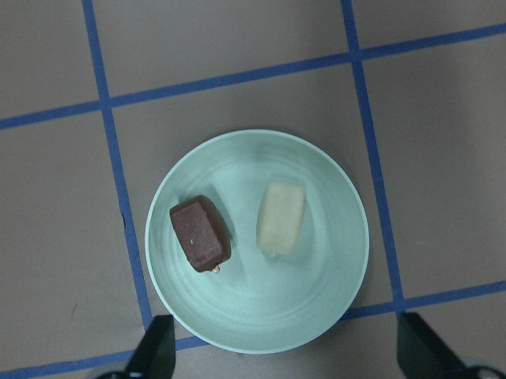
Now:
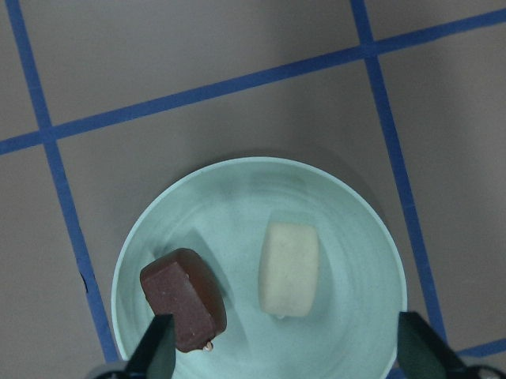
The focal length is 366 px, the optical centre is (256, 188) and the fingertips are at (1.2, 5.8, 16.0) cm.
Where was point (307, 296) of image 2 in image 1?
[292, 235]
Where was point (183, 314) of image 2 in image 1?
[200, 241]
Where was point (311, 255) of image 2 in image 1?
[297, 205]
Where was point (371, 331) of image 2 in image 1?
[340, 274]
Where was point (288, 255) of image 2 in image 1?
[280, 203]
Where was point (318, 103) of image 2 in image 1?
[313, 95]
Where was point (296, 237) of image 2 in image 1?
[287, 191]
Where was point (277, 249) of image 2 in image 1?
[272, 198]
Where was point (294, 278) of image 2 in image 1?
[283, 220]
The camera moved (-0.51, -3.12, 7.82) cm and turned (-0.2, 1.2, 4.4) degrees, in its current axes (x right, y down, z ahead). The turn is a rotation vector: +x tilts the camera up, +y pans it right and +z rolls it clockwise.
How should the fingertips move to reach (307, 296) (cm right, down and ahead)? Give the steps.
Match in image 1: (292, 235)
Lens distortion: small
With the camera's turn undone = (292, 235) rotated by (0.2, -1.2, -4.4) degrees = (288, 231)
Parallax in y = 231 - 296 = -65 px
Pixels from centre = 231 - 188 = 43 px
Depth = (focal length · move down - pixels from centre · move ahead) / parallax = (366 · (-3.12) - 43 · 7.82) / (-65) = (-1141.92 - 336.26) / (-65) = -1478.18 / (-65) = 22.7 cm
Right of the camera = (x - centre x) · depth / focal length = (307 - 256) · 22.7 / 366 = 3.2 cm
Down from the camera = (y - centre y) · depth / focal length = (296 - 188) · 22.7 / 366 = 6.7 cm
Offset = (right, down, depth) - fingertips = (3.2, 6.7, 22.7) - (1.2, 5.8, 16.0) = (2.0, 0.9, 6.7) cm
Would closing now pinch that exact spot? no
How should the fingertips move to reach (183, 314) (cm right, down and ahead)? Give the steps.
Match in image 1: (200, 241)
Lens distortion: small
With the camera's turn undone = (200, 241) rotated by (0.2, -1.2, -4.4) degrees = (196, 244)
Parallax in y = 244 - 314 = -70 px
Pixels from centre = 244 - 188 = 56 px
Depth = (focal length · move down - pixels from centre · move ahead) / parallax = (366 · (-3.12) - 56 · 7.82) / (-70) = (-1141.92 - 437.92) / (-70) = -1579.84 / (-70) = 22.6 cm
Right of the camera = (x - centre x) · depth / focal length = (183 - 256) · 22.6 / 366 = -4.5 cm
Down from the camera = (y - centre y) · depth / focal length = (314 - 188) · 22.6 / 366 = 7.8 cm
Offset = (right, down, depth) - fingertips = (-4.5, 7.8, 22.6) - (1.2, 5.8, 16.0) = (-5.7, 2.0, 6.6) cm
Would closing now pinch that exact spot? no
